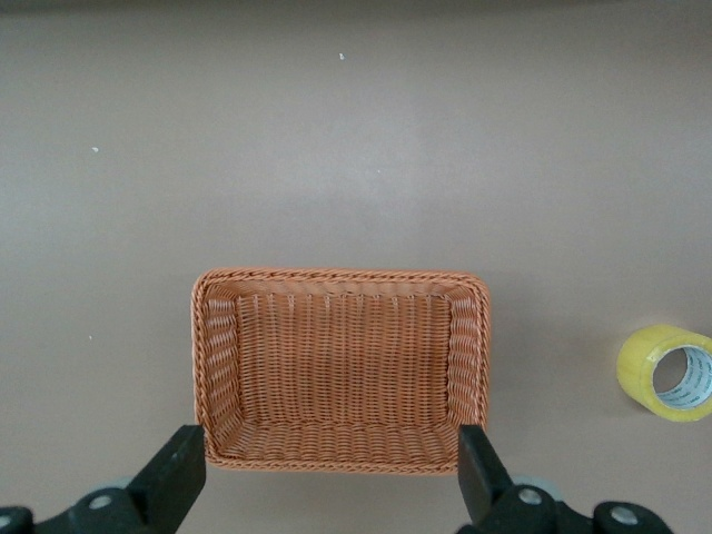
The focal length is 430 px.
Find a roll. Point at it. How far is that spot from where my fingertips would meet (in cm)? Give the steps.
Where the fingertips would meet: pixel (332, 434), depth ≈ 16.4 cm
Roll: pixel (688, 401), depth ≈ 53.5 cm
Forward = object depth − fingertip depth = 53.5 − 16.4 = 37.1 cm
Right of the fingertips ≈ 42.2 cm
Down from the fingertips ≈ 10.0 cm
Total distance = √(forward² + right² + down²) = √(37.1² + 42.2² + 10.0²) = 57.1 cm
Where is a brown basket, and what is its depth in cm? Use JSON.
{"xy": [329, 369], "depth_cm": 55.7}
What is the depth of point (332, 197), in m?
0.544
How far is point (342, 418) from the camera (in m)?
0.562
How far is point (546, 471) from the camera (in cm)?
57.3
